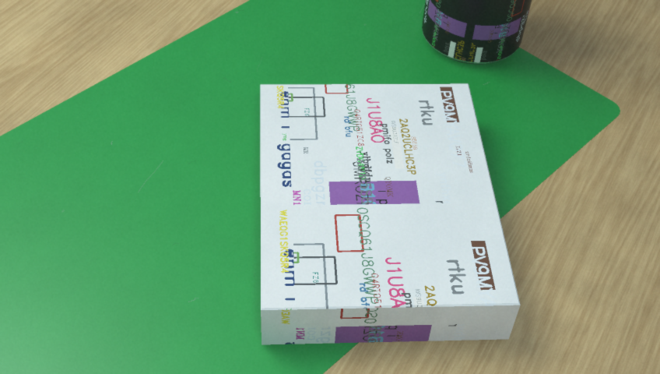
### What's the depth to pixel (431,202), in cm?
51.4 centimetres.

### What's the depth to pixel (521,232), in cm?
54.6 centimetres.

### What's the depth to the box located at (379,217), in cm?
50.5 centimetres.

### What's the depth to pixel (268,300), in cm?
46.4 centimetres.

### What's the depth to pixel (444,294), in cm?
47.1 centimetres.

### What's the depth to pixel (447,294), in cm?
47.1 centimetres.

